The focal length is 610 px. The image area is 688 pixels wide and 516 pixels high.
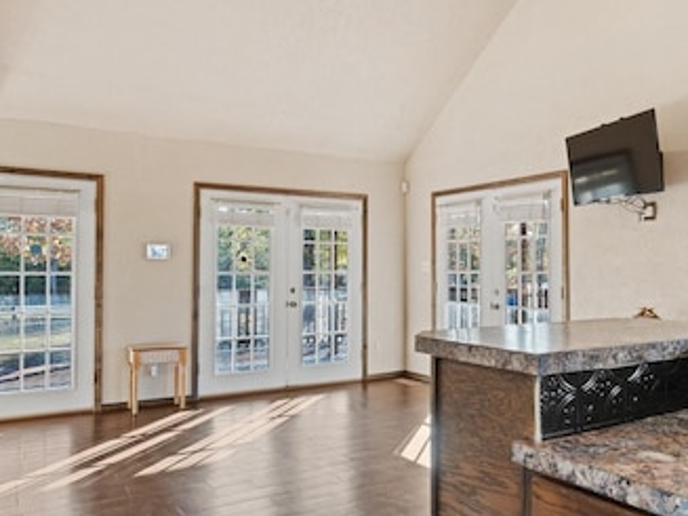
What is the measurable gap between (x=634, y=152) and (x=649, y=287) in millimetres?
968

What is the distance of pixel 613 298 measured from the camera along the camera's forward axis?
4456 millimetres

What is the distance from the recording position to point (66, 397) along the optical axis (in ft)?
18.5

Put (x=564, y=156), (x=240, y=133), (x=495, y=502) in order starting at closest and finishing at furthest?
(x=495, y=502)
(x=564, y=156)
(x=240, y=133)

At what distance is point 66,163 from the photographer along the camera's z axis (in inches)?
225

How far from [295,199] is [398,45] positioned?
201 cm

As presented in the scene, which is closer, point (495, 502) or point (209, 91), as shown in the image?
point (495, 502)

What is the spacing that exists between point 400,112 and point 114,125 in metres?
2.74

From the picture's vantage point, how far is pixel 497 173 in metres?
5.73

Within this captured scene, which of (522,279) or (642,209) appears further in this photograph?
(522,279)

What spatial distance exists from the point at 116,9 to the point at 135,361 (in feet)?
9.46

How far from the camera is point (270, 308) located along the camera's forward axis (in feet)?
21.4

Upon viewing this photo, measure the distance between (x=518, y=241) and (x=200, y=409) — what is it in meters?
3.35

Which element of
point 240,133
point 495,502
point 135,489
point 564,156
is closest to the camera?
point 495,502

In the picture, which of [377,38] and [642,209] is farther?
[377,38]

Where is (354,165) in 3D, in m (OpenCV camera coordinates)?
(0.16, -1.05, 7.01)

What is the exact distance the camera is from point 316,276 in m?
6.80

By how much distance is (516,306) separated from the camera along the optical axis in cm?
559

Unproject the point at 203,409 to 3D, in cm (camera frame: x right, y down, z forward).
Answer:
(-128, 142, 580)

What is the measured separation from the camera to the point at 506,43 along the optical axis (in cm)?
547

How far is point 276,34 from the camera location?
16.7ft

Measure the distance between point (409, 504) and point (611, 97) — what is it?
10.7ft

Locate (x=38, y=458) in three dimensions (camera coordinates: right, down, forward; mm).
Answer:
(-2072, 1385, 4397)
